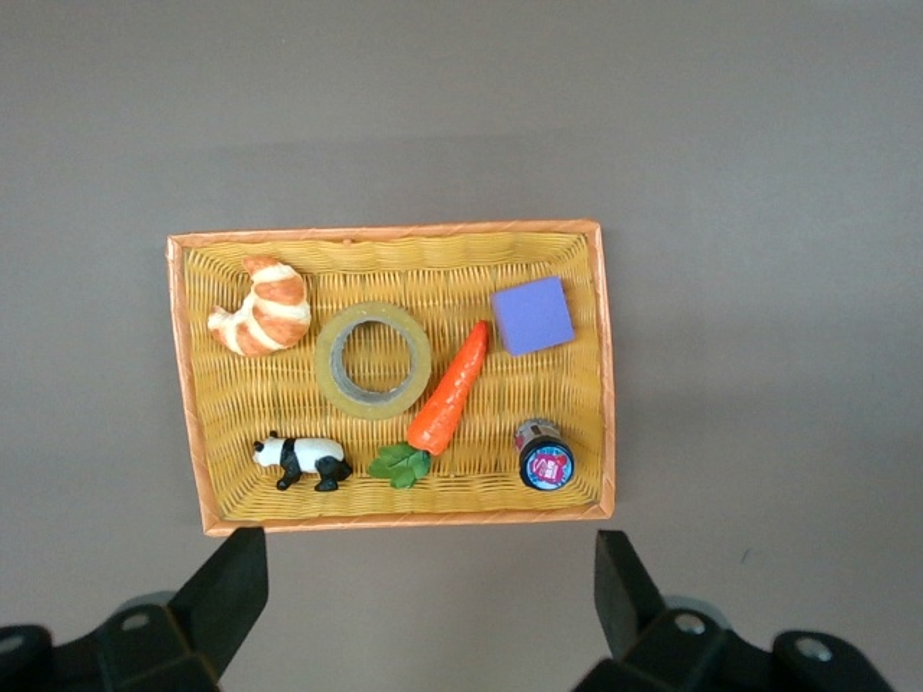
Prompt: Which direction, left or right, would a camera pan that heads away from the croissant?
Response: right

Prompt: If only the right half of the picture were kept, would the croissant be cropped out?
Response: yes

